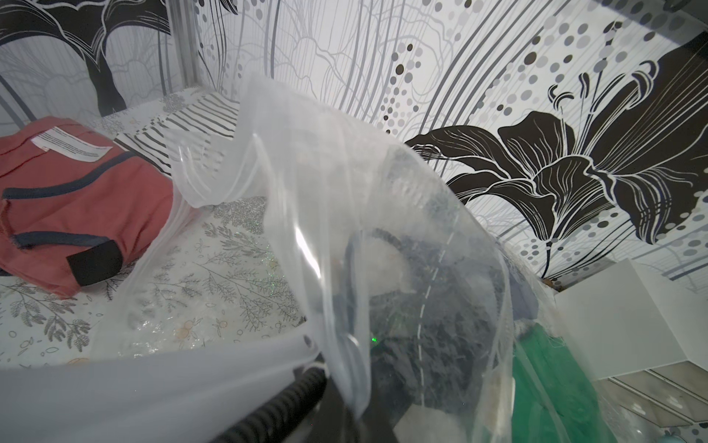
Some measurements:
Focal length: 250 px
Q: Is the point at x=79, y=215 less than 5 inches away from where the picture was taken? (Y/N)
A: N
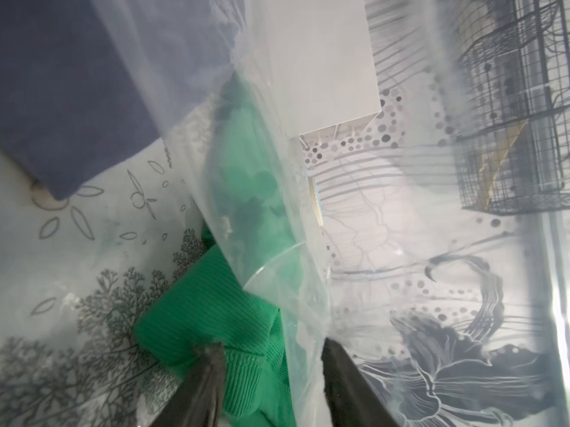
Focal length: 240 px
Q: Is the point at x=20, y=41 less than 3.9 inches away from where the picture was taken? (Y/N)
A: Y
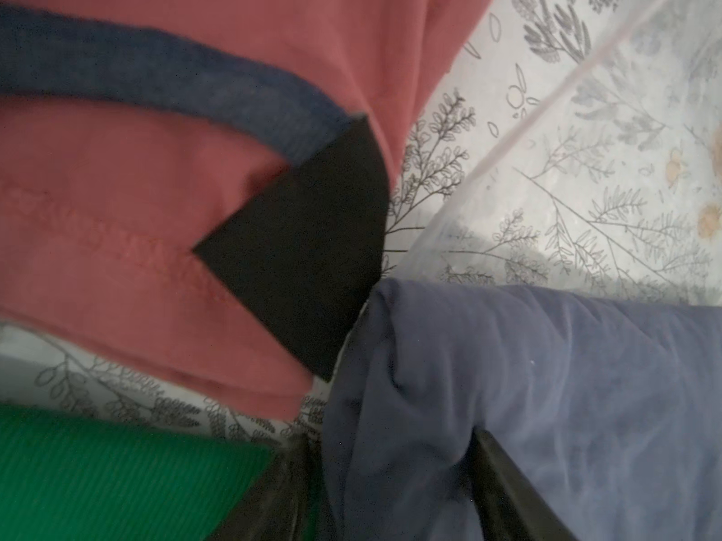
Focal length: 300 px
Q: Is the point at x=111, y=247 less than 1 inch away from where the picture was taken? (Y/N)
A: N
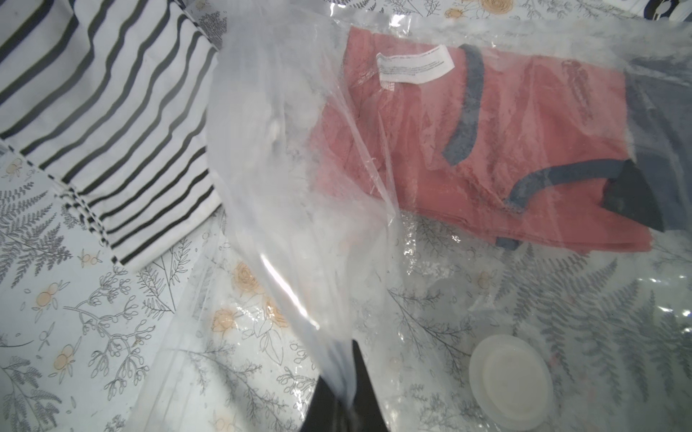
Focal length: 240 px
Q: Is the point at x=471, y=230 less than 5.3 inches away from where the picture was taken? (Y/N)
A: N
